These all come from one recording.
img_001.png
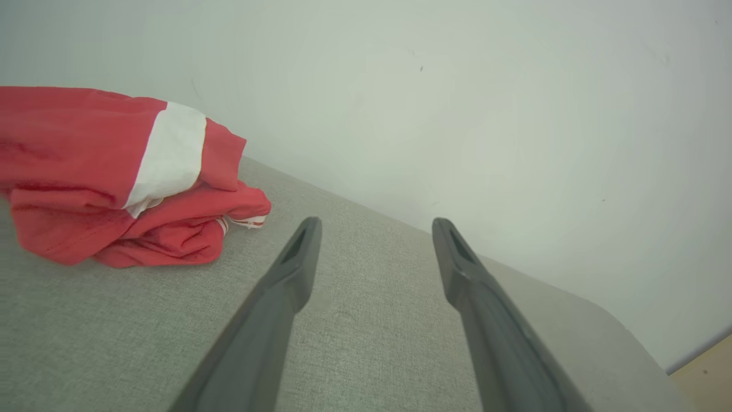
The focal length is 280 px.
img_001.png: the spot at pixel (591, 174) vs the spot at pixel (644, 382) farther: The spot at pixel (591, 174).
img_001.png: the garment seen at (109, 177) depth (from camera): 7.2 inches.
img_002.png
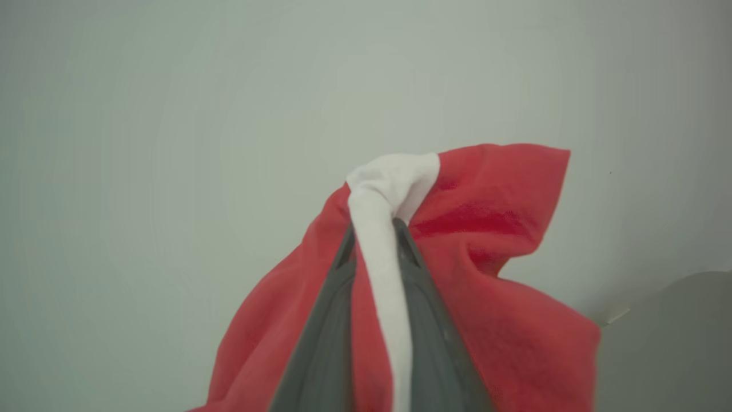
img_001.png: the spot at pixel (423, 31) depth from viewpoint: 20.5 inches.
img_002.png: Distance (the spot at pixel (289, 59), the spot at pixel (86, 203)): 12.5 inches.
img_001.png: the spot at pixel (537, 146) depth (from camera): 24.3 inches.
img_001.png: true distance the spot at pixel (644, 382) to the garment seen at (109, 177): 27.8 inches.
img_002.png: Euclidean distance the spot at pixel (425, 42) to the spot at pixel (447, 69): 2.0 inches.
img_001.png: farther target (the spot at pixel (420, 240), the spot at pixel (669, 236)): The spot at pixel (669, 236).
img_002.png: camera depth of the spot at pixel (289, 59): 14.6 inches.
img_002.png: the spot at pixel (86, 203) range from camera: 13.3 inches.
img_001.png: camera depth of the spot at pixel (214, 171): 9.6 inches.
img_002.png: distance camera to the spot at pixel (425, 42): 16.0 inches.
